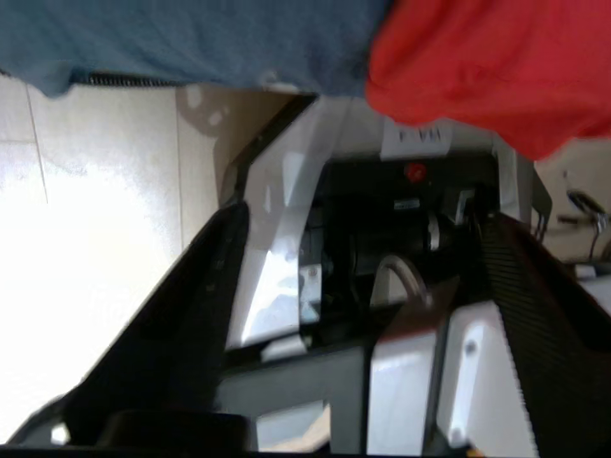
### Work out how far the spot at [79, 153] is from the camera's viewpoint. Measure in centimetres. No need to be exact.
approx. 67 centimetres

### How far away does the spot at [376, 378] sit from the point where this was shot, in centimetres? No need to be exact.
approx. 30 centimetres

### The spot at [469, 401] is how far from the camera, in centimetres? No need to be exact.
approx. 33 centimetres

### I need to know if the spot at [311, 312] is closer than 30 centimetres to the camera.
no

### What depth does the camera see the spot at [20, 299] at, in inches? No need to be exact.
approx. 30 inches

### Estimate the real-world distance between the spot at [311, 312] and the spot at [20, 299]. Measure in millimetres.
approx. 526 millimetres

